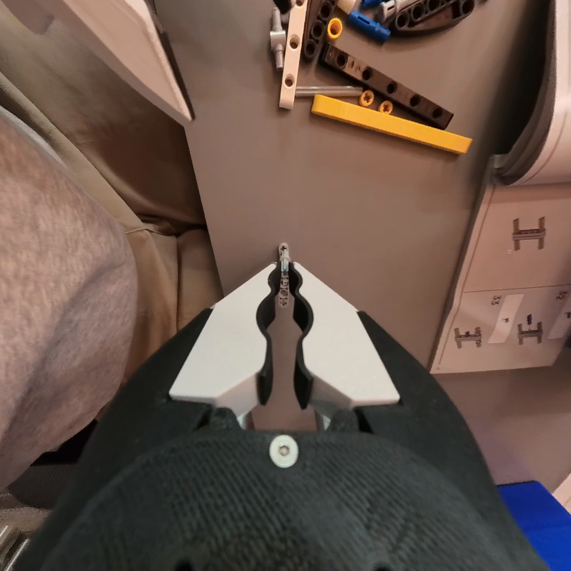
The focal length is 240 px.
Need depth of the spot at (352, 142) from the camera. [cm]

approximately 15.4 centimeters

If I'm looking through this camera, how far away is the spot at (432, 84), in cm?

approximately 14.2 centimeters

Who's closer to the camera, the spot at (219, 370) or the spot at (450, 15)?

the spot at (219, 370)

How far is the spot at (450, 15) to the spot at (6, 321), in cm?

approximately 27.5 centimeters

